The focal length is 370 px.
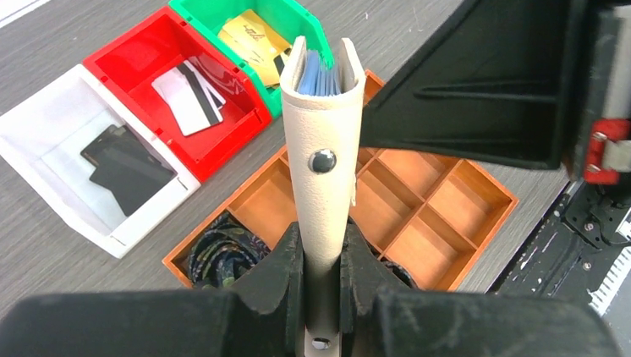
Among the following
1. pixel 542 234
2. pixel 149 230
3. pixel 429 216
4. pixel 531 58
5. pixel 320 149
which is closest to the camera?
pixel 320 149

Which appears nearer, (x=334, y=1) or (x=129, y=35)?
(x=129, y=35)

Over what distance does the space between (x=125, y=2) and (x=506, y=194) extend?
58.5 centimetres

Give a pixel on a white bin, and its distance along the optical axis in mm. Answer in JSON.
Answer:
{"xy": [19, 130], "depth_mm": 403}

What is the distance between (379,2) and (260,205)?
37.7 cm

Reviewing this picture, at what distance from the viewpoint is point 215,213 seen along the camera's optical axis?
40.7 cm

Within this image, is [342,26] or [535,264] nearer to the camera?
[535,264]

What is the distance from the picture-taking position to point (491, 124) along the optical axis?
0.432ft

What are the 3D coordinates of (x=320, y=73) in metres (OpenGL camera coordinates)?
(0.001, 0.029, -0.102)

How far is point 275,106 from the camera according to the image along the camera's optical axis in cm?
46.3

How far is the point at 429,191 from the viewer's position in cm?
47.2

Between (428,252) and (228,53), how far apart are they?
1.136ft

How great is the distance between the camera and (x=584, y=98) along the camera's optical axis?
3.95 inches

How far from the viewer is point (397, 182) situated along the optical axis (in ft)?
1.49

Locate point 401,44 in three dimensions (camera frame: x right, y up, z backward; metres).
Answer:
(0.133, 0.206, -0.563)

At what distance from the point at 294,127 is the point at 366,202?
0.40 m

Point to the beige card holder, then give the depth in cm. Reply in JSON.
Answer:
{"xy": [326, 117], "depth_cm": 8.4}

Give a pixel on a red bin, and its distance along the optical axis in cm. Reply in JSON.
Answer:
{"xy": [128, 54], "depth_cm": 44.5}

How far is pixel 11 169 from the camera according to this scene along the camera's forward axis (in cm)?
44.5

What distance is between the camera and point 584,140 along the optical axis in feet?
0.34
